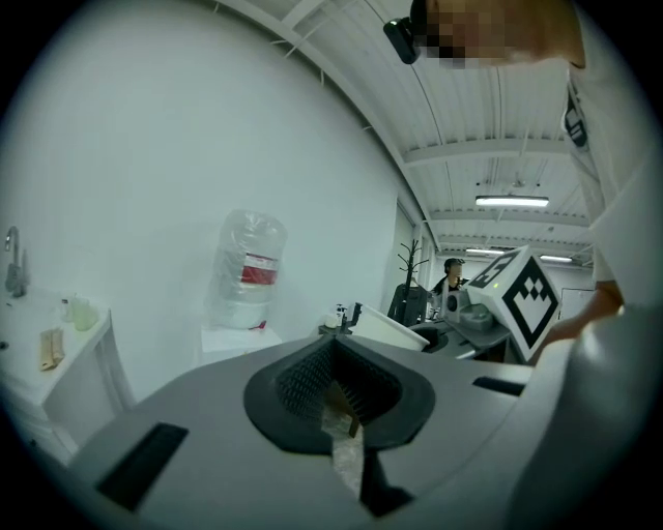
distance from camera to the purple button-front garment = not in frame
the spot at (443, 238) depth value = 4.14 meters
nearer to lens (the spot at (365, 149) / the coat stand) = the spot at (365, 149)
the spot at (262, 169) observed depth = 0.69 meters
